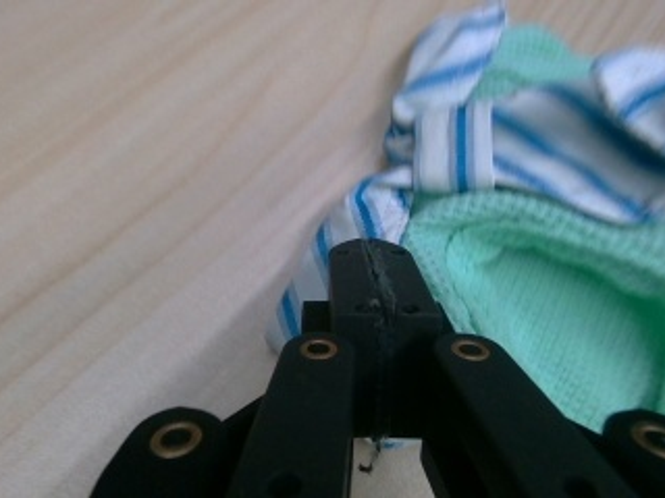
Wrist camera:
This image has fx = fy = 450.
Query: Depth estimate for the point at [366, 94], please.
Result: 15.6 centimetres
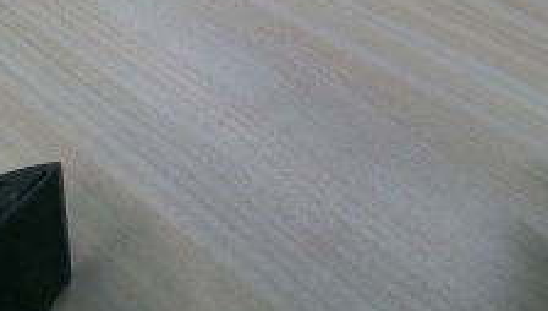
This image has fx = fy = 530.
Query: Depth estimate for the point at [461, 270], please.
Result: 10.0 centimetres
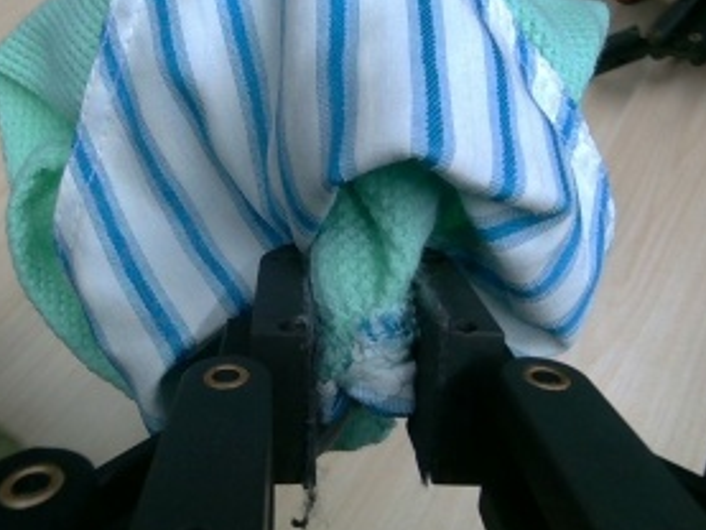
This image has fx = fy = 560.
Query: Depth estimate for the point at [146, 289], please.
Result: 8.8 centimetres
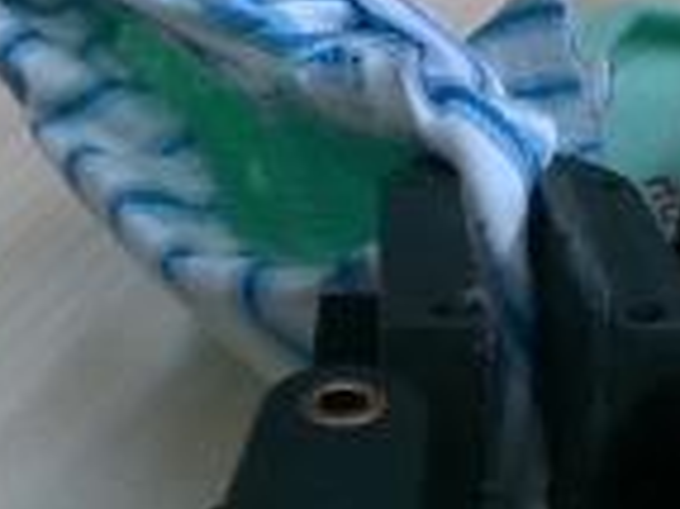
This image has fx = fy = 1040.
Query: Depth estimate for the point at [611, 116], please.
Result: 26.6 centimetres
